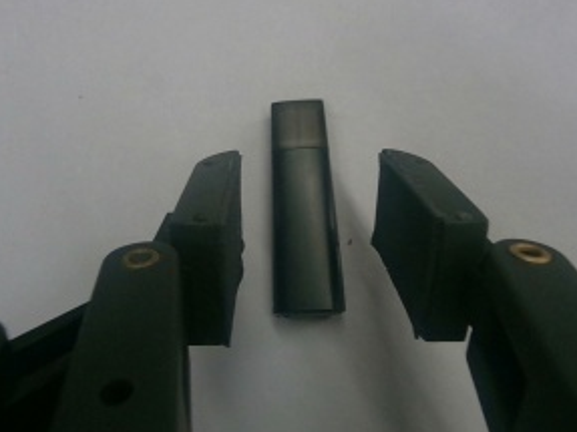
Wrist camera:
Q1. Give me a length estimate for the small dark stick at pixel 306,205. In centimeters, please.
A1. 6.0

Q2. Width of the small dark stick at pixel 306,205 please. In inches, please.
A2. 0.6

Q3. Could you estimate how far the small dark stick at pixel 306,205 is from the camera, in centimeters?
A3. 11.6

